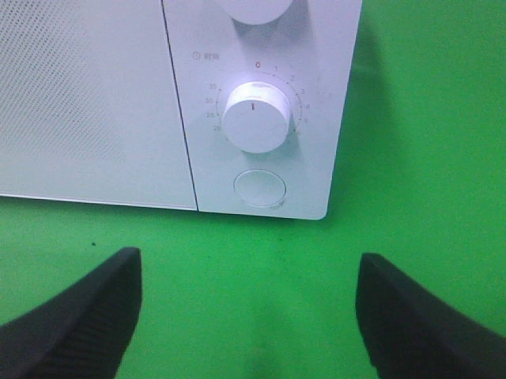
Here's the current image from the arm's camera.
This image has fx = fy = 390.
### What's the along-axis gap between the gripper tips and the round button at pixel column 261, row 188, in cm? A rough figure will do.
The forward offset of the round button at pixel column 261, row 188 from the gripper's fingertips along the tool axis is 14 centimetres.

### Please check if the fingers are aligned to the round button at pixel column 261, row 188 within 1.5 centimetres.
no

